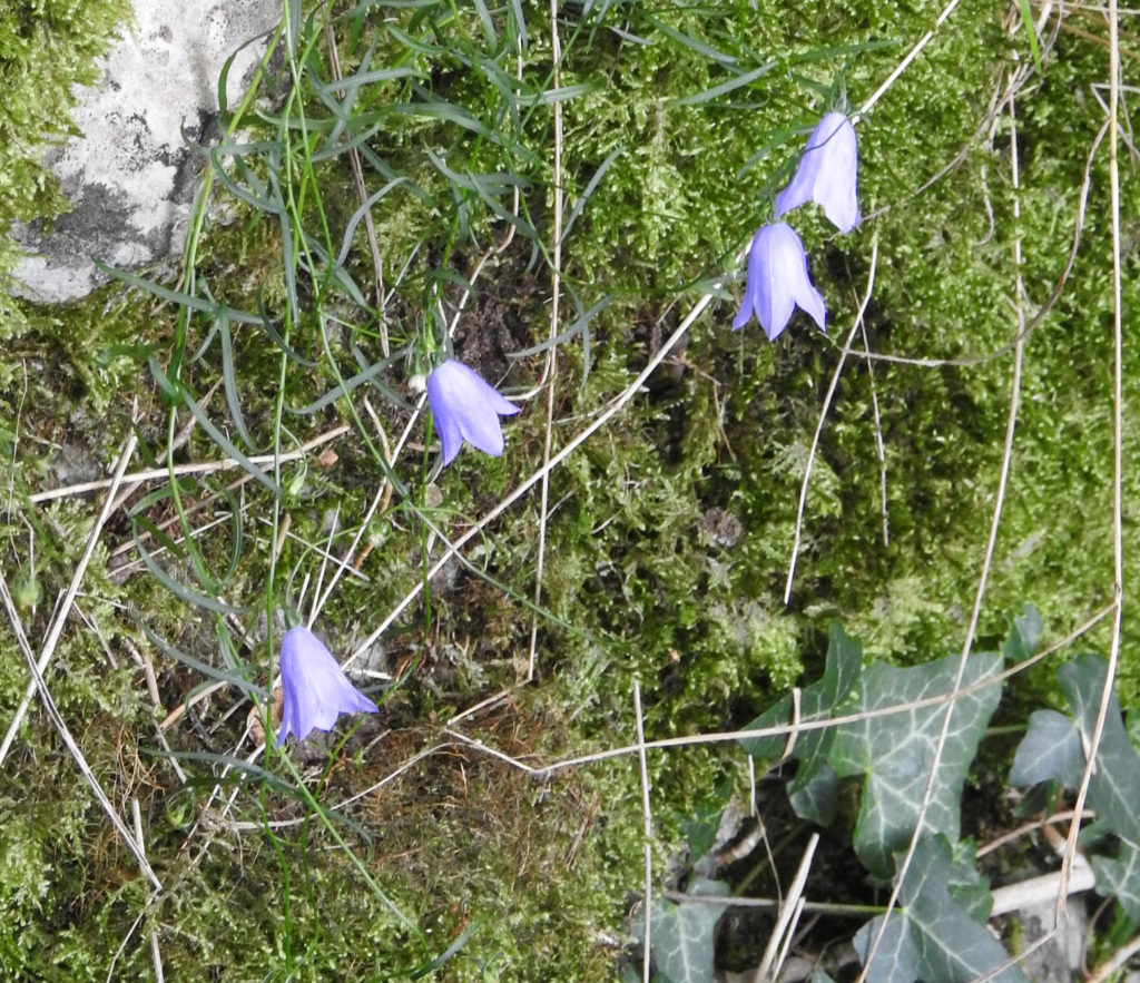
Which is nearer in depth, the white-veined ivy leaf at <911, 752> or the drooping flower bell at <827, 174>? -> the drooping flower bell
The white-veined ivy leaf at <911, 752> to the drooping flower bell at <827, 174>, how far? -> around 4.5 in
